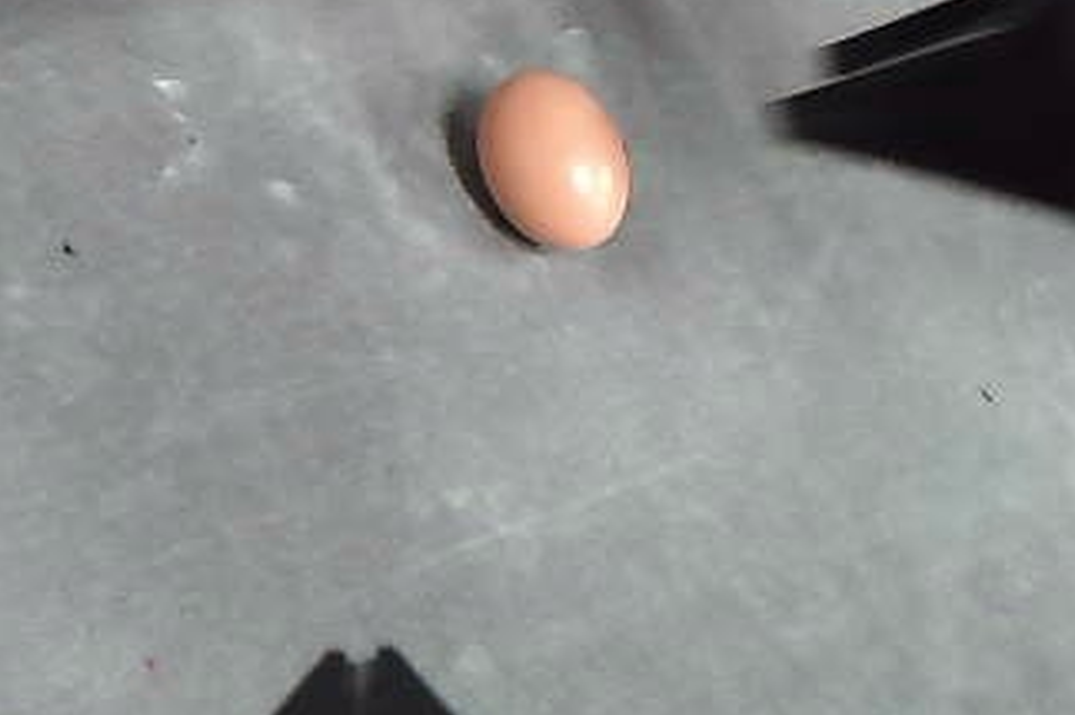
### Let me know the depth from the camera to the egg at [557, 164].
17.9 inches

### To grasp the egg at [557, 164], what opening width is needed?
1.7 inches

